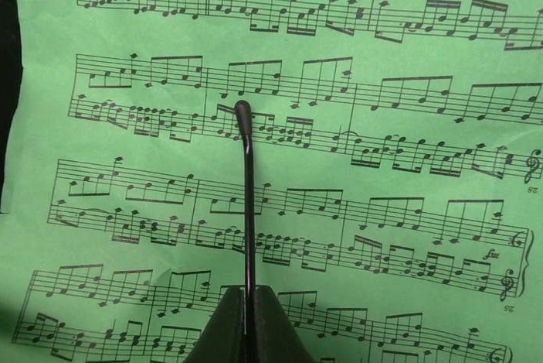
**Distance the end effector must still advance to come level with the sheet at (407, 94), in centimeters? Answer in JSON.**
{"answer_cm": 4.8}

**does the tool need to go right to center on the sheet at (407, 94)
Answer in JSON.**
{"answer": true}

